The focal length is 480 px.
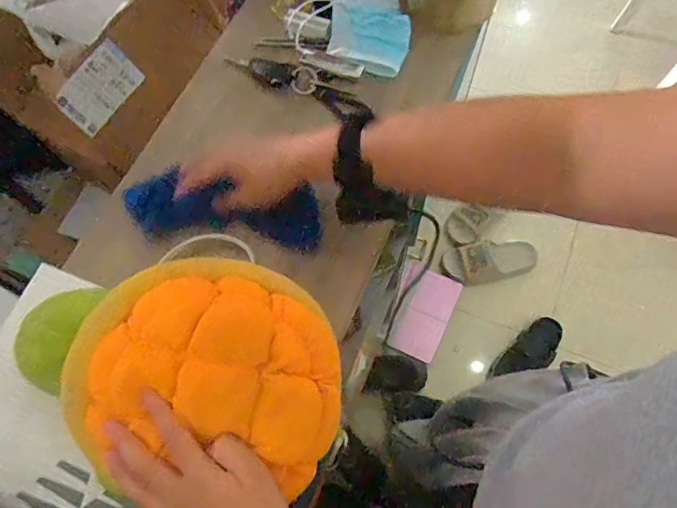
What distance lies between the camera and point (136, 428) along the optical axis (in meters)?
0.37

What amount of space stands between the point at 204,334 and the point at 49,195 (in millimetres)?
857

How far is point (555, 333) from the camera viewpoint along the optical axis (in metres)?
1.29

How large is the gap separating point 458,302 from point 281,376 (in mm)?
1165

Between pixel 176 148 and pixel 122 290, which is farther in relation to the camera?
pixel 176 148

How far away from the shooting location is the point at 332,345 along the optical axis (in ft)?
1.34

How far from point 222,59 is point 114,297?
339 millimetres

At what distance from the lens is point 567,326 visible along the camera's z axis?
1.41 metres

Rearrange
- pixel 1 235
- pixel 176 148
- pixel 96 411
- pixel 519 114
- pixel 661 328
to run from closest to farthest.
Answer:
pixel 519 114, pixel 96 411, pixel 176 148, pixel 1 235, pixel 661 328

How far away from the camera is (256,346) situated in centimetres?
36.2

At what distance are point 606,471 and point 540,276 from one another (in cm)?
131.3

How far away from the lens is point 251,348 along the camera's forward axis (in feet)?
1.19

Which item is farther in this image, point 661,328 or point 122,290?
point 661,328

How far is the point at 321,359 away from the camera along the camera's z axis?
389mm

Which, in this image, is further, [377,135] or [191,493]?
[377,135]

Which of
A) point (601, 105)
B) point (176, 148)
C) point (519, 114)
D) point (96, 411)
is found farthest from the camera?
point (176, 148)

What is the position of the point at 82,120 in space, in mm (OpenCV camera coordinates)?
(-392, -204, 730)

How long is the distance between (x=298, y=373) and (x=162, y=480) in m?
0.12

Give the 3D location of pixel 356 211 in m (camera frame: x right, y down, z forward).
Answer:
(0.018, -0.041, 0.465)

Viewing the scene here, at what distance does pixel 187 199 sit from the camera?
19.84 inches

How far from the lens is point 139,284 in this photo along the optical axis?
41.2 centimetres

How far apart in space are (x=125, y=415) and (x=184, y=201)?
8.89 inches

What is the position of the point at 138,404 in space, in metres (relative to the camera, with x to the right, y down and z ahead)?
(-0.155, 0.116, 0.369)
